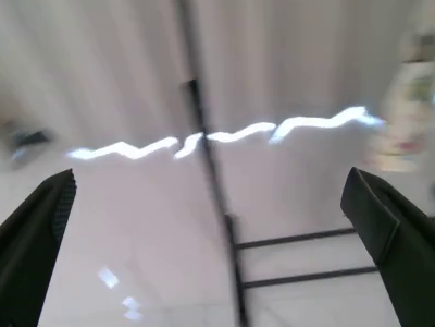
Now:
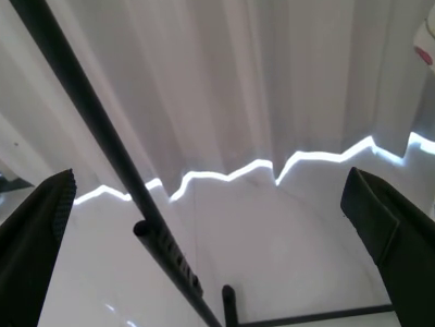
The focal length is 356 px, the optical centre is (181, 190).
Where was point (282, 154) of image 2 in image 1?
[277, 117]
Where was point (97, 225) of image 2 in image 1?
[112, 172]
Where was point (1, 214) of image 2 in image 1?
[17, 166]
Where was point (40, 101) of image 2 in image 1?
[75, 49]
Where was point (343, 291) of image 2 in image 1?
[330, 223]
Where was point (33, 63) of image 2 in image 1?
[75, 11]
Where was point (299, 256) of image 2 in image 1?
[293, 197]
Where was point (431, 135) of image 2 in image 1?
hidden
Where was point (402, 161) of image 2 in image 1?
[382, 123]
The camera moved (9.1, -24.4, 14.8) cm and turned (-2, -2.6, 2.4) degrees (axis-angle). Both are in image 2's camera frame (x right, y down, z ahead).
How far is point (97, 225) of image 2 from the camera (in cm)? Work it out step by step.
Match in image 1: (112, 172)
Lens distortion: small
Without the rotation = (112, 172) rotated by (2, 2.6, -2.4) degrees = (128, 162)
Shift in y = 162 - 225 = -63 px
Pixels from centre = 162 - 190 = -28 px
Depth = (focal length × move down - pixels from centre × move ahead) / shift = (356 × (-24.4) - (-28) × 14.8) / (-63) = (-8686.4 - (-414.4)) / (-63) = -8272 / (-63) = 131.3 cm
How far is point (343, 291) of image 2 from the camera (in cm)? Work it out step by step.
Match in image 1: (330, 223)
Lens distortion: small
Without the rotation = (330, 223) rotated by (2, 2.6, -2.4) degrees = (350, 204)
Shift in y = 204 - 291 = -87 px
Pixels from centre = 204 - 190 = 14 px
Depth = (focal length × move down - pixels from centre × move ahead) / shift = (356 × (-24.4) - 14 × 14.8) / (-87) = (-8686.4 - 207.2) / (-87) = -8893.6 / (-87) = 102.2 cm
